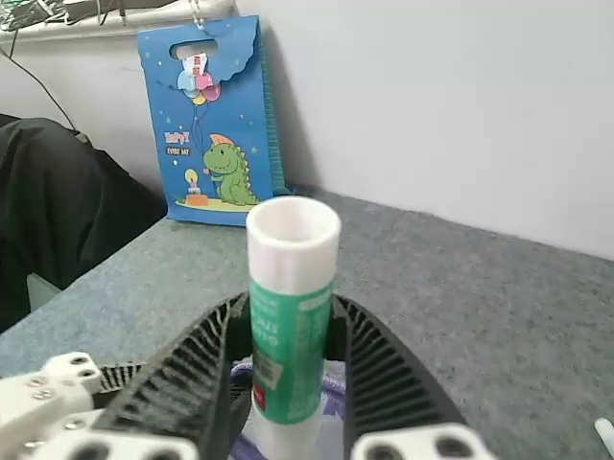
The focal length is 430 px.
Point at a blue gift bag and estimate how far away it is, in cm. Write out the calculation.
Pixel: (219, 115)
Edge pixels: (197, 21), (234, 225)
Size in the image = √((234 - 197)² + (225 - 21)²) = 207 px
True size ≈ 26.8 cm
Distance = focal length × true size / size in the image = 430 × 26.8 / 207 = 55.7 cm
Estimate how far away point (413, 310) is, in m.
0.429
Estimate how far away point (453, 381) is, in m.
0.363
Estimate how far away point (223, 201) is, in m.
0.607
